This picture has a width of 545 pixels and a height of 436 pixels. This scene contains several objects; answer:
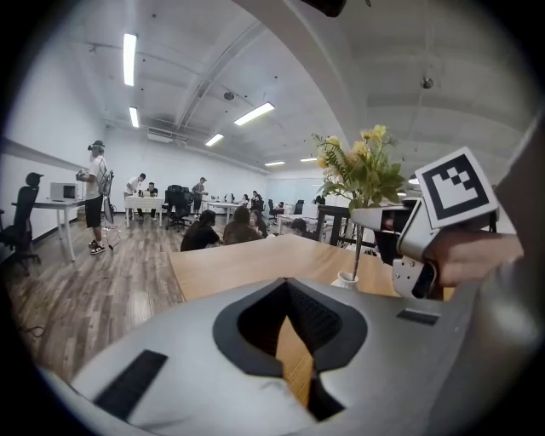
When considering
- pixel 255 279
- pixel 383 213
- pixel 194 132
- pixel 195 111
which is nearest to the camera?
pixel 383 213

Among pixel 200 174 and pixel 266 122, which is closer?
pixel 266 122

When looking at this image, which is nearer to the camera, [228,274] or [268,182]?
[228,274]

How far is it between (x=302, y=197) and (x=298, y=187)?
0.464 meters

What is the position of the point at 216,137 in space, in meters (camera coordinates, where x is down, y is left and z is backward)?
(-2.286, 1.835, -3.206)

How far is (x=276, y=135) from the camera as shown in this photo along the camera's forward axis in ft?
13.851

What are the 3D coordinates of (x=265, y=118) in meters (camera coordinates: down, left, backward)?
(-2.859, 0.422, -3.260)

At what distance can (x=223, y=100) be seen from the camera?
2.446m

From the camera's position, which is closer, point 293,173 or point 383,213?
point 383,213

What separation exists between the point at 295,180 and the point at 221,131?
3431mm

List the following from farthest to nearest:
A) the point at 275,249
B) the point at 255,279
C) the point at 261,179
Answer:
the point at 261,179 > the point at 275,249 > the point at 255,279

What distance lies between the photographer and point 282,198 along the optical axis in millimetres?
5392

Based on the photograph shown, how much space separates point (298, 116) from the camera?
301.5 centimetres

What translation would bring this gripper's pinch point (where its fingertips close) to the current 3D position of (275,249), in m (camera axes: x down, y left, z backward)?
(0.116, 0.028, -0.525)

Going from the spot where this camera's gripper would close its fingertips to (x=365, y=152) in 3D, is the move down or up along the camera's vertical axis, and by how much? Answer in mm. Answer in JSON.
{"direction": "up", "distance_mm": 168}

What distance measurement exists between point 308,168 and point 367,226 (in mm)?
5479

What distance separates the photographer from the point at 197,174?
167.76 inches

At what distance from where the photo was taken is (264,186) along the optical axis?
5.558 metres

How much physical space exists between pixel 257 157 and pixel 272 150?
2.558 ft

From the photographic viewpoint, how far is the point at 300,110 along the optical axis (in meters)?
2.745

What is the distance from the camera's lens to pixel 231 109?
281.2cm

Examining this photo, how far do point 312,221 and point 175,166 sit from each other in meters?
4.976

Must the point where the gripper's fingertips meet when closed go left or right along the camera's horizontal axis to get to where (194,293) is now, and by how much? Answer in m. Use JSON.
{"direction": "left", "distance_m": 0.200}

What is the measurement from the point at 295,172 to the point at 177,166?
15.151ft

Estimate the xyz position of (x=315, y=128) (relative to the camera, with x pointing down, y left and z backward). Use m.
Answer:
(-2.718, -1.113, -3.472)

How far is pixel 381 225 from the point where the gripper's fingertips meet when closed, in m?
0.132

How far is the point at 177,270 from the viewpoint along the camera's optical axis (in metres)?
0.296
